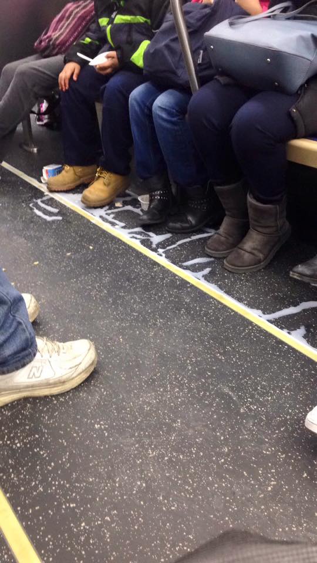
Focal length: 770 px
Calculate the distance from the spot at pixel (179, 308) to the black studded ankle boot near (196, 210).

~0.60m

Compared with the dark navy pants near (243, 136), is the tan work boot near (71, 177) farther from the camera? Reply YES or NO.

YES

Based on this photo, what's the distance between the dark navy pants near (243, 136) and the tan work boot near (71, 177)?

~1.26m

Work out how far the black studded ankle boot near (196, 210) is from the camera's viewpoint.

~3.15m

